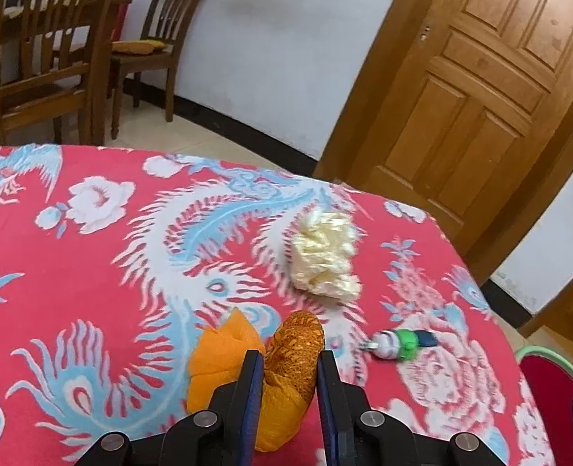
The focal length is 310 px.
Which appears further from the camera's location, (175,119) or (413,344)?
(175,119)

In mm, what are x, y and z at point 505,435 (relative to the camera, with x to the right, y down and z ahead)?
(175, 151, 157)

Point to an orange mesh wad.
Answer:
[293, 367]

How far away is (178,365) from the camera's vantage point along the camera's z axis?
0.464 feet

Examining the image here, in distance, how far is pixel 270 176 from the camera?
31.9cm

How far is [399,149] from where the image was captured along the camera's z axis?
143.9 cm

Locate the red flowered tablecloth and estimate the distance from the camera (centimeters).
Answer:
[48,288], 14.5 centimeters

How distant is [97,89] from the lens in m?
0.966

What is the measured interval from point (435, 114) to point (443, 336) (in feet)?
4.478

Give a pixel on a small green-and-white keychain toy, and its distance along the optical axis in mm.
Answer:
(396, 342), 177 mm

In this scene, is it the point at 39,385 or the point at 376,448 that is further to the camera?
the point at 39,385

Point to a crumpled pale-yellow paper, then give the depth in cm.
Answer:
[324,255], 18.6 cm

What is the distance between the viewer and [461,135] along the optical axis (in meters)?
1.245

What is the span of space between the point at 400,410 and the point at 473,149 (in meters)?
1.445

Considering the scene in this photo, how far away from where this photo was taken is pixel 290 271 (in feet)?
0.728

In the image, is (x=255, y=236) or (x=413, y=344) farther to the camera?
(x=255, y=236)

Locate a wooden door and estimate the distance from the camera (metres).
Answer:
[489,77], 1.051 metres

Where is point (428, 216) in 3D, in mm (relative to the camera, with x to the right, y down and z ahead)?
(193, -27, 391)

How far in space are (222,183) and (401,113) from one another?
1.349 metres

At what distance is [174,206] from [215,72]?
1.561 meters

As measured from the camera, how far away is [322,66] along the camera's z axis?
1249mm

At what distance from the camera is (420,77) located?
1.232 m
